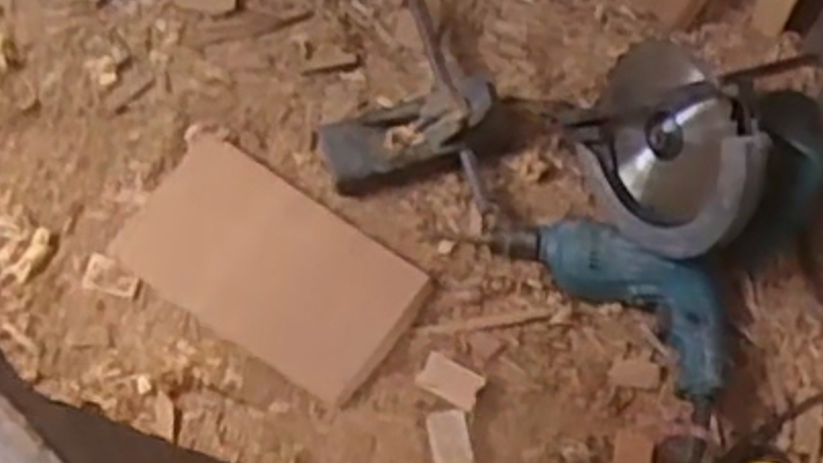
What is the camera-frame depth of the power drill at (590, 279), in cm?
111.8
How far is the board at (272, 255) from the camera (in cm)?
110.9
